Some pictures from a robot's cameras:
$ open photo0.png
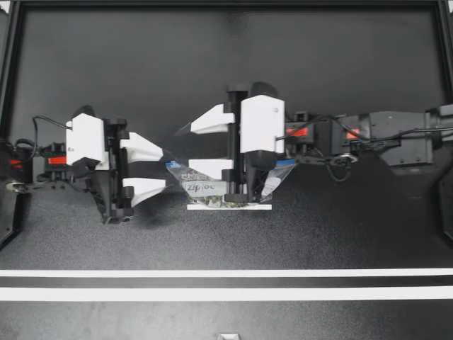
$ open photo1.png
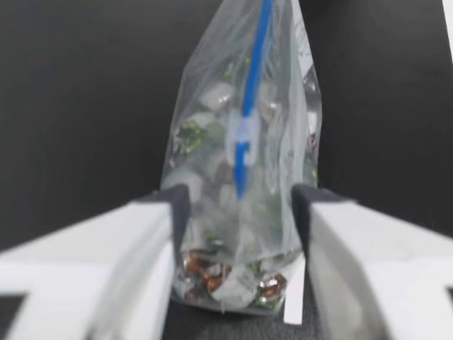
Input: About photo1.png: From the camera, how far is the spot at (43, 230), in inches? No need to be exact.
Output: 11 in.
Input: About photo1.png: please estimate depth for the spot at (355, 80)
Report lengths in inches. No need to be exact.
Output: 14 in.
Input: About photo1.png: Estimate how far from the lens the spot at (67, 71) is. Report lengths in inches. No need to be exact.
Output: 14 in.
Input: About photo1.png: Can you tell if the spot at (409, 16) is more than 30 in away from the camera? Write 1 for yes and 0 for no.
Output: 0
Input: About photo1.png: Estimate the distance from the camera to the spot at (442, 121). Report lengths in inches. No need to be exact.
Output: 13 in.
